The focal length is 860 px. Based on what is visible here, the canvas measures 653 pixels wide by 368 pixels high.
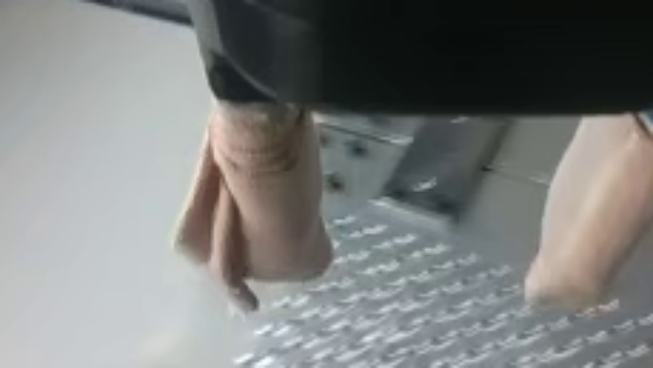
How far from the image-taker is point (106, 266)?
4.782 feet

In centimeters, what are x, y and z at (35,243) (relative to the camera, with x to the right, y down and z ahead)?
(-49.5, 10.3, 152.3)

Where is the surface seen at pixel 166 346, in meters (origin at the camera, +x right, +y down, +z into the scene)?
(-0.088, 0.090, 0.486)

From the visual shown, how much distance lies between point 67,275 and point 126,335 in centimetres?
17.4

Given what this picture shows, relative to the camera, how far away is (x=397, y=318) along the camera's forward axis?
1.519 feet

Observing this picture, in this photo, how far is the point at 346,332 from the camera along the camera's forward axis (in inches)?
18.26

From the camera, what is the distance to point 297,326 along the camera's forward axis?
474 millimetres

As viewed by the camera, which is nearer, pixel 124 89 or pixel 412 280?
pixel 412 280

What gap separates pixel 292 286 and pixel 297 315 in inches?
0.76

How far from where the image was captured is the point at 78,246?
1.497 metres

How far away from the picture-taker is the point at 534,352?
0.431 meters

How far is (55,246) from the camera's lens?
4.947 ft

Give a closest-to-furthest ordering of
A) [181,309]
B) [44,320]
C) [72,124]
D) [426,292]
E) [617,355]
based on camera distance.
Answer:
[617,355] → [426,292] → [181,309] → [44,320] → [72,124]

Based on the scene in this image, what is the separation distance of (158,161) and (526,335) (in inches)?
48.03

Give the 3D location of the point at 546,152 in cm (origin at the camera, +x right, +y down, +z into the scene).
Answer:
(13.2, -1.9, 51.2)

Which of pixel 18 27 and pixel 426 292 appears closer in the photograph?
pixel 426 292

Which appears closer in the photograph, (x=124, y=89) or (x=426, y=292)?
(x=426, y=292)

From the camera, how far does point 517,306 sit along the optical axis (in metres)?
0.450

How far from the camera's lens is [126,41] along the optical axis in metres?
1.826

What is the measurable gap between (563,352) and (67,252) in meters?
1.203

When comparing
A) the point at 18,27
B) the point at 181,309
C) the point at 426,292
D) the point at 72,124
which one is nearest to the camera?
the point at 426,292

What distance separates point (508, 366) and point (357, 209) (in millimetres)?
137
